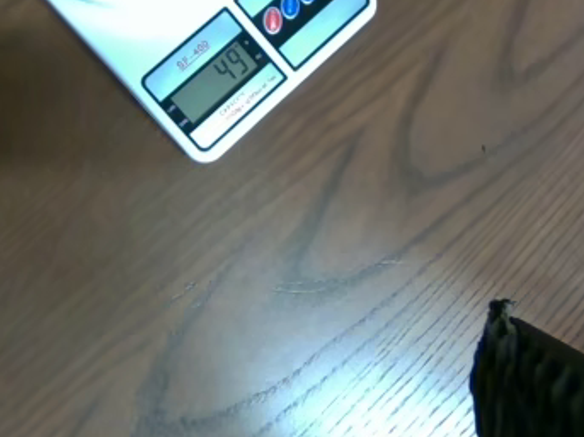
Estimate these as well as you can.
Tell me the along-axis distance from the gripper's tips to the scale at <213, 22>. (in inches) 9.9 in
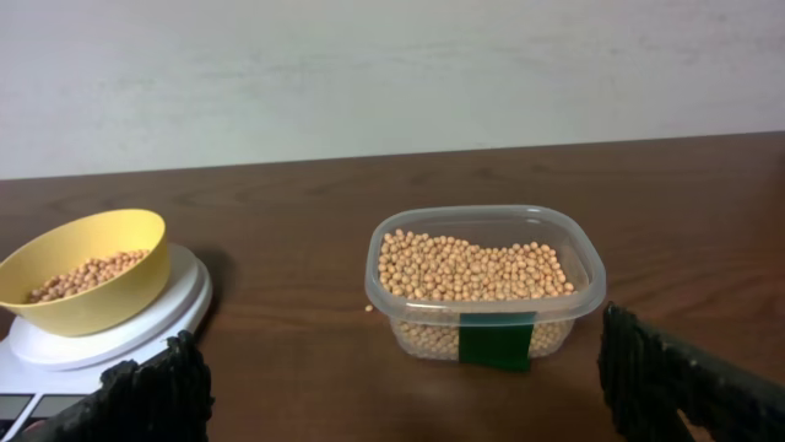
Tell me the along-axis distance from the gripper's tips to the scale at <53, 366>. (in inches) 5.6 in
